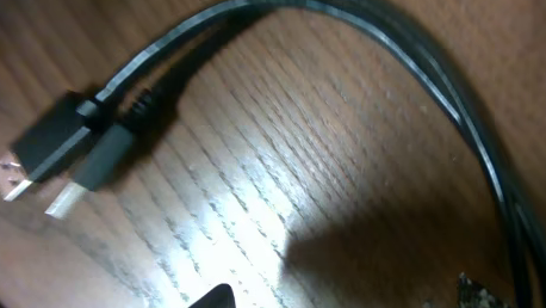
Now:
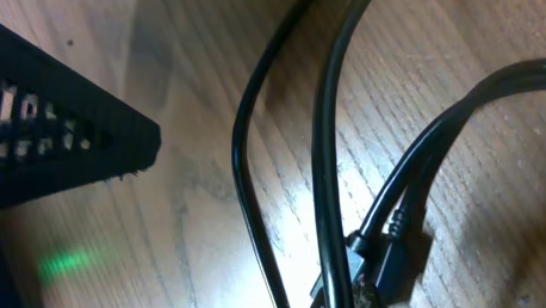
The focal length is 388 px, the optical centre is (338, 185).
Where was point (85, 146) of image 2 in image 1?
out of view
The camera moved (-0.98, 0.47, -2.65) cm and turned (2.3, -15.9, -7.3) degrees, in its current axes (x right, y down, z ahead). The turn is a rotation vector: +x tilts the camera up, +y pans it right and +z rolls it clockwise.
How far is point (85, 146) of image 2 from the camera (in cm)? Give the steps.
Match in image 1: out of view, so can't triangulate
Depth by eye ≈ 11.1 cm
